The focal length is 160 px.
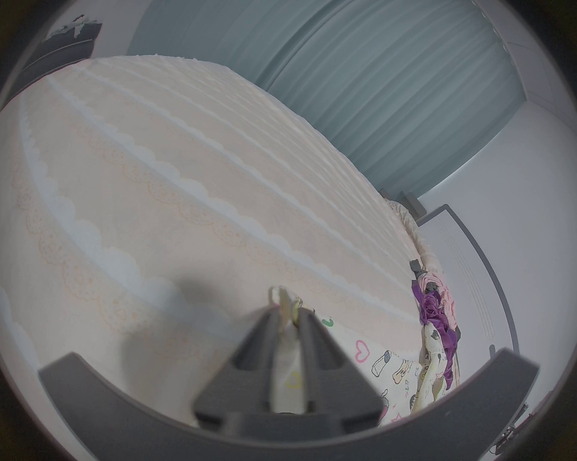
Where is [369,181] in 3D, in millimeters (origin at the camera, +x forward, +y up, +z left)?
(1278, 446, -744)

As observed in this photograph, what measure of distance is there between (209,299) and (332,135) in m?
1.317

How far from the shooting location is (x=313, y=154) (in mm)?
400

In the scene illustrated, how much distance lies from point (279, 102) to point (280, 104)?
3.0cm

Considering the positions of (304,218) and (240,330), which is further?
(304,218)

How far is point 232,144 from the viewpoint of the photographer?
0.179 meters

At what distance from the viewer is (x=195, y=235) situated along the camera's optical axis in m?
0.092

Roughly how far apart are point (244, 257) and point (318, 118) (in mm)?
1256

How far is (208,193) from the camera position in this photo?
4.61 inches

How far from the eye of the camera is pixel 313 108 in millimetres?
945

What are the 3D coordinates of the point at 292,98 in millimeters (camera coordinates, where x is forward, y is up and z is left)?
(911, 950, -35)

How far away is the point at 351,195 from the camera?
0.405 meters

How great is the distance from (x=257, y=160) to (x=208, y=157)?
0.228ft

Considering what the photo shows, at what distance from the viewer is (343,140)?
1.084 metres

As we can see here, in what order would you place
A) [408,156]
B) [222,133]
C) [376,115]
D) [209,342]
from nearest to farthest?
[209,342] < [222,133] < [376,115] < [408,156]

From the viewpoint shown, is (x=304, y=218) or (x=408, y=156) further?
(x=408, y=156)

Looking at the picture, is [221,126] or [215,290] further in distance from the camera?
[221,126]

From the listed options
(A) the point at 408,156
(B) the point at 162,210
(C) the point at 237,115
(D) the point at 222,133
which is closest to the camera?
(B) the point at 162,210

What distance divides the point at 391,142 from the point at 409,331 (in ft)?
4.448

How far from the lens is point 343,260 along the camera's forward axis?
0.192 meters

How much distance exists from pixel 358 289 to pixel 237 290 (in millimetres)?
152

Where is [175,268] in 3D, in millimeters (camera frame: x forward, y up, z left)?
(75, -21, 63)

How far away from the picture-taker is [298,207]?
0.629 ft
